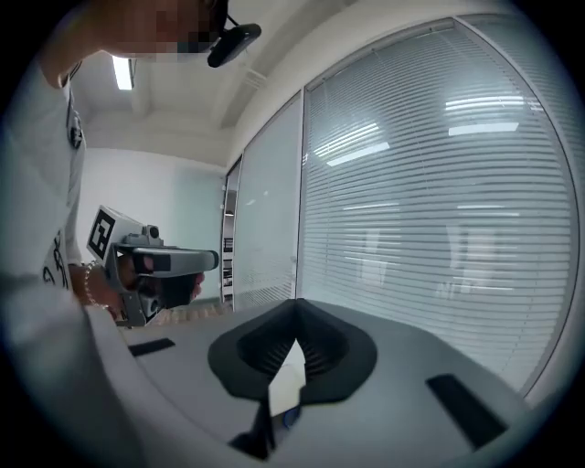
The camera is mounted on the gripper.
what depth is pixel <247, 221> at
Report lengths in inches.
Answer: 48.4 in.
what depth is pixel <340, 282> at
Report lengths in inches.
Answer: 20.7 in.
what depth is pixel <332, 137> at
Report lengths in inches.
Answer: 23.1 in.
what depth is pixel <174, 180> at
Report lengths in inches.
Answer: 63.2 in.
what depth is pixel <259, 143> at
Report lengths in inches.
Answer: 46.7 in.
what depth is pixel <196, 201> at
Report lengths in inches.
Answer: 72.3 in.
